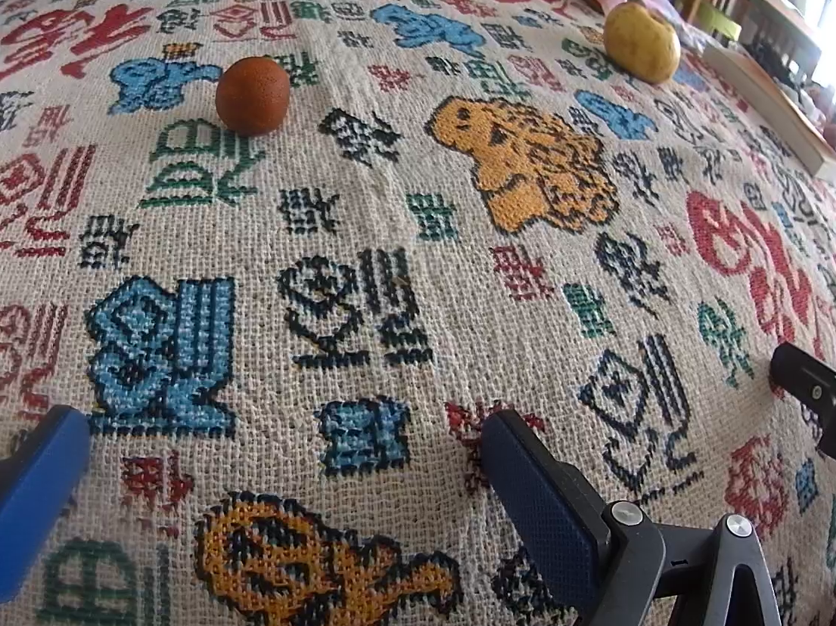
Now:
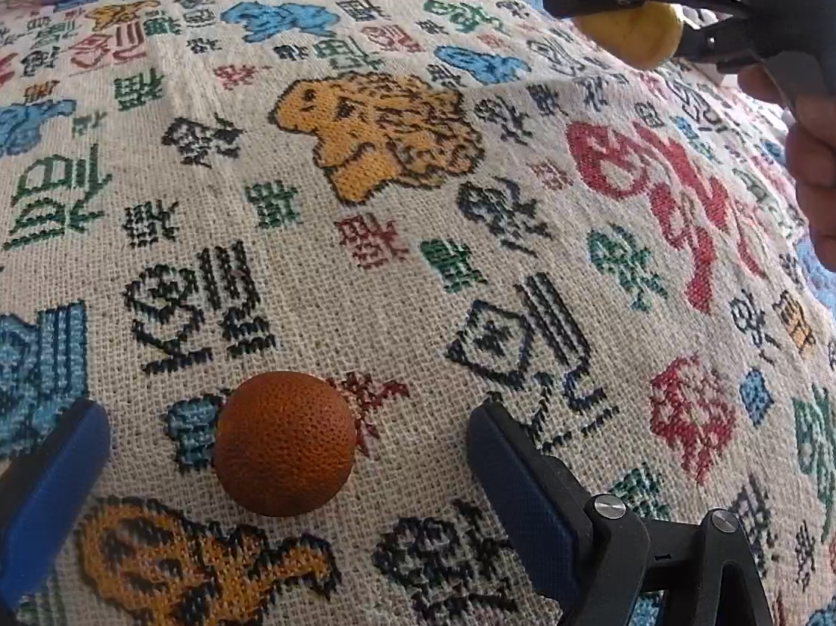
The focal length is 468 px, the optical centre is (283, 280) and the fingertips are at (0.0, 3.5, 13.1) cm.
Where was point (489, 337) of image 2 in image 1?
[614, 387]
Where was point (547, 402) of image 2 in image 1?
[651, 457]
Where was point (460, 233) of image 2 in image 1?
[597, 281]
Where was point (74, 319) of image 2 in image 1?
[220, 295]
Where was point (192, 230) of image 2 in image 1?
[354, 228]
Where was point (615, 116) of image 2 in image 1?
[727, 192]
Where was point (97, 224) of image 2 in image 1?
[250, 200]
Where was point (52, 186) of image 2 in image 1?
[197, 150]
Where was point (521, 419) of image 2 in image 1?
[629, 470]
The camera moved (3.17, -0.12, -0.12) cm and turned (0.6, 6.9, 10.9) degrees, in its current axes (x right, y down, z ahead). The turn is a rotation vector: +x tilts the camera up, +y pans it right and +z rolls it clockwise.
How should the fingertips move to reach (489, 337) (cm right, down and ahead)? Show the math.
In image 1: (614, 387)
Lens distortion: too large to triangulate
Depth by eye: about 12.9 cm
Right of the camera: about 6.2 cm
Down from the camera: about 1.7 cm
Offset = (right, down, depth) - fingertips = (6.2, 1.7, 12.9) - (0.0, 3.5, 13.1) = (6.2, -1.8, -0.2) cm
Is that point where the fingertips would close? no
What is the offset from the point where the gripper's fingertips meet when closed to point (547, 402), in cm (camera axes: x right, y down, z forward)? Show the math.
In image 1: (651, 457)
Lens distortion: too large to triangulate
Depth by eye: about 11.6 cm
Right of the camera: about 7.6 cm
Down from the camera: about 3.5 cm
Offset = (right, down, depth) - fingertips = (7.6, 3.5, 11.6) - (0.0, 3.5, 13.1) = (7.6, 0.0, -1.5) cm
Is that point where the fingertips would close? no
